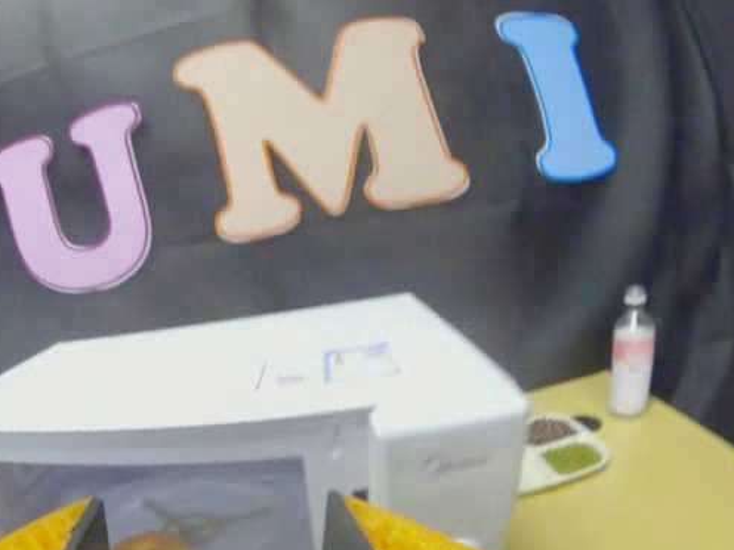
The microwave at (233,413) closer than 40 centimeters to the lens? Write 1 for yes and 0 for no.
1

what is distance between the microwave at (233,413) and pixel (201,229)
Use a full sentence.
The microwave at (233,413) and pixel (201,229) sit about 43.9 centimeters from each other.

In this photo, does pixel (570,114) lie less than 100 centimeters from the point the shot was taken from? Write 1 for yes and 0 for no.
1

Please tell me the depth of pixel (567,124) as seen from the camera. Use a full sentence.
In camera coordinates, pixel (567,124) has a depth of 67.8 centimeters.

